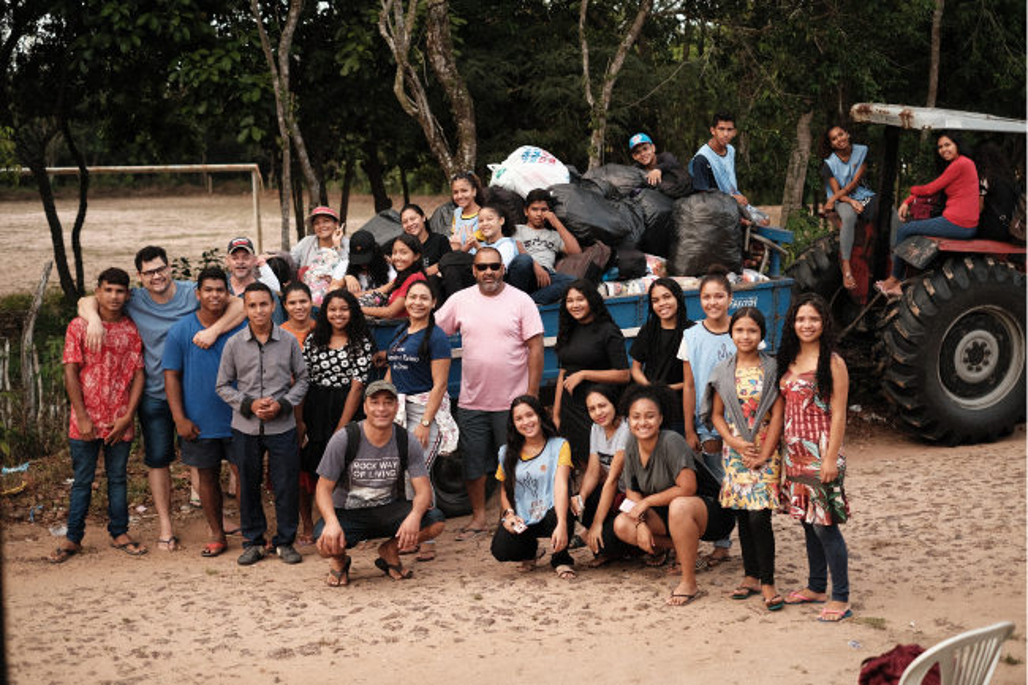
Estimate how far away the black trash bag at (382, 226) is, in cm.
728.1
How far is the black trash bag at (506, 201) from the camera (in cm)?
721.9
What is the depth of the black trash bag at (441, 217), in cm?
736.7
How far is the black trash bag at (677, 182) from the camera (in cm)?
762.9
